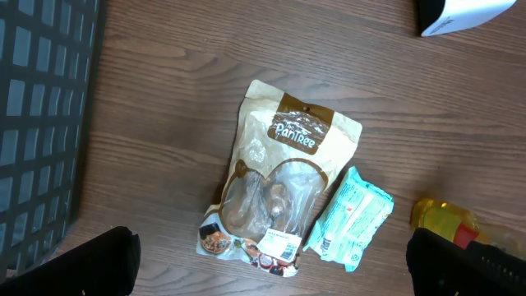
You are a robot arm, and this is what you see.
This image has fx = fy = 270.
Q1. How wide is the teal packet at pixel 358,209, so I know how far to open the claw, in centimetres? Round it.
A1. 7

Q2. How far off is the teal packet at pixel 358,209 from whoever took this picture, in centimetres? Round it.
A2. 34

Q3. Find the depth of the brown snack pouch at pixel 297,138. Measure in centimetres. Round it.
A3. 34

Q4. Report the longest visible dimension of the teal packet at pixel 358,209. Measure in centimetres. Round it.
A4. 12

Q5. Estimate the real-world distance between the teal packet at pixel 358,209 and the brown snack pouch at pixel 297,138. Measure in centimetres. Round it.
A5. 12

